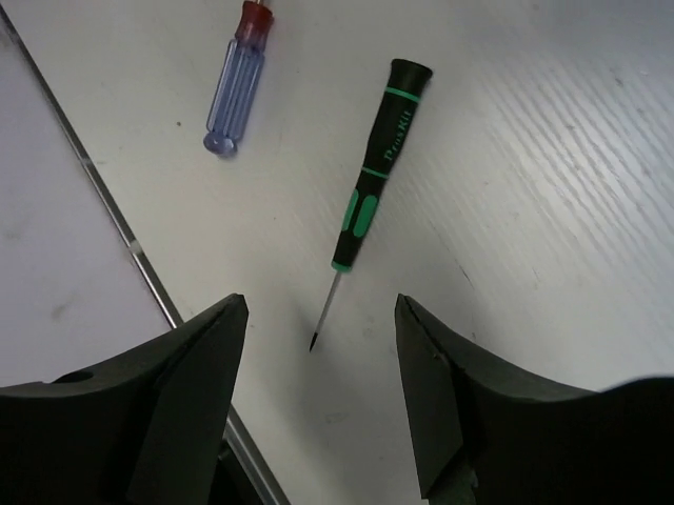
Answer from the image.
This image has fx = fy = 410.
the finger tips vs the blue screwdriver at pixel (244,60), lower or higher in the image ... lower
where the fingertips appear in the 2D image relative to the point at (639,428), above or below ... above
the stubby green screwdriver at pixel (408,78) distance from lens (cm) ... 17.1
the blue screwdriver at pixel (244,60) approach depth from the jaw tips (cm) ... 11.8
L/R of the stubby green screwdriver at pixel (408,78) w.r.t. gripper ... right
